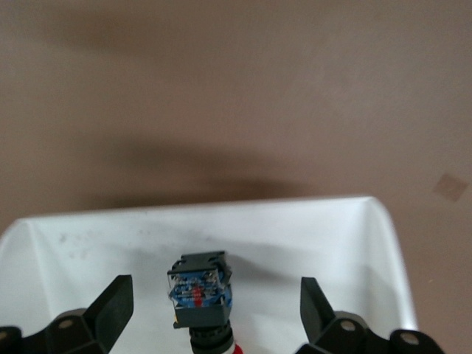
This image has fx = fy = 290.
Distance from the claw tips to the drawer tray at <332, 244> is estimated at 9 cm.
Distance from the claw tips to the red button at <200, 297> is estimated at 4 cm.
